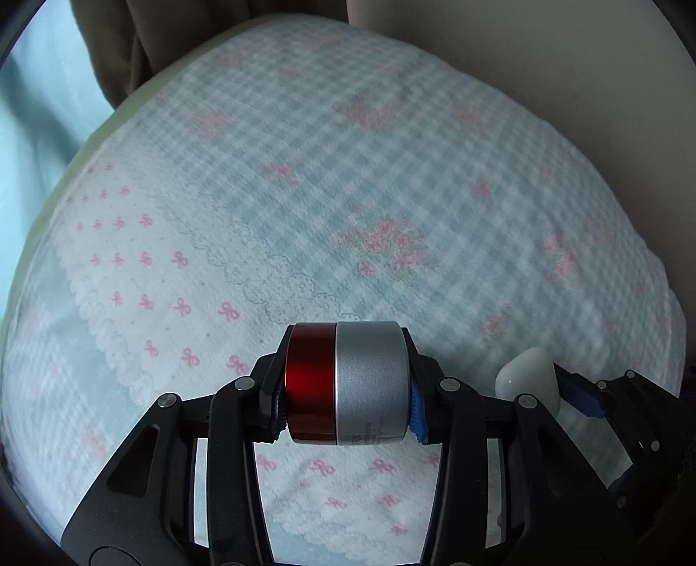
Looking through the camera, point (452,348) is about 176 millimetres away.
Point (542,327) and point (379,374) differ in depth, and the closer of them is point (379,374).
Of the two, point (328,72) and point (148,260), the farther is point (328,72).
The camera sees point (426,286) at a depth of 187 millimetres.
